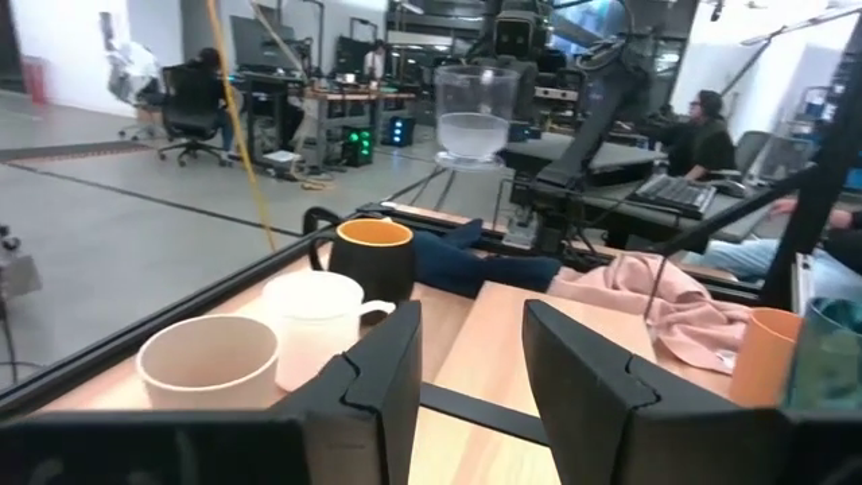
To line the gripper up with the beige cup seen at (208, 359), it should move 17.2 cm to the left and 12.5 cm down.
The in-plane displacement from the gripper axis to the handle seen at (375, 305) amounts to 6.8 cm to the left and 13.9 cm down.
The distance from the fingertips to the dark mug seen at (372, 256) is 38.1 cm.
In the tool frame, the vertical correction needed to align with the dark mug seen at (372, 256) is 11.9 cm down.
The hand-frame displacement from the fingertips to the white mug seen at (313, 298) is 12.0 cm to the left, 12.2 cm down and 25.6 cm forward.
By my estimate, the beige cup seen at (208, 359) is 30.8 cm from the camera.
